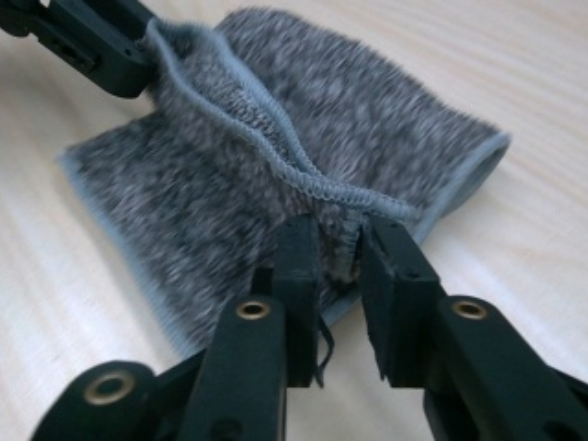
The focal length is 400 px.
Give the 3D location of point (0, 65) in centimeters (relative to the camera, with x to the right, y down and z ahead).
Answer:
(-17.2, -9.1, 23.8)

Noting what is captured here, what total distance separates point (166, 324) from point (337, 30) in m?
0.203

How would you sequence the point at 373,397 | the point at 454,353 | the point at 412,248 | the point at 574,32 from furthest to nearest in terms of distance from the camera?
the point at 574,32 → the point at 373,397 → the point at 412,248 → the point at 454,353

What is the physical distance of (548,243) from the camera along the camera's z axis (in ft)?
0.519

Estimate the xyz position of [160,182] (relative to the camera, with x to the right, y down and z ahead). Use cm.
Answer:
(-5.4, -1.5, 16.5)

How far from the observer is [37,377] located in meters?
0.138

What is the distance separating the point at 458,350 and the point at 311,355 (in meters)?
0.027

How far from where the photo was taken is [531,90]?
209 millimetres

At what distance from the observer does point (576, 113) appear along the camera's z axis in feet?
0.652

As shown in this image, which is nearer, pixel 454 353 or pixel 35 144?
pixel 454 353

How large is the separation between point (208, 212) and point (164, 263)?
0.025 meters

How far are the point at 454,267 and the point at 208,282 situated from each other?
9.3 centimetres

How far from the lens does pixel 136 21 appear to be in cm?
16.7

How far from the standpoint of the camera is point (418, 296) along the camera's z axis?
0.073 meters

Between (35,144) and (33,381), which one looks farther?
(35,144)

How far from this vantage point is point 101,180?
0.553ft

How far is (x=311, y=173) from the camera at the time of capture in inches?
4.37

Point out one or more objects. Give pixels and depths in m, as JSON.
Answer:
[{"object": "towel", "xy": [302, 157], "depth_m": 0.117}]
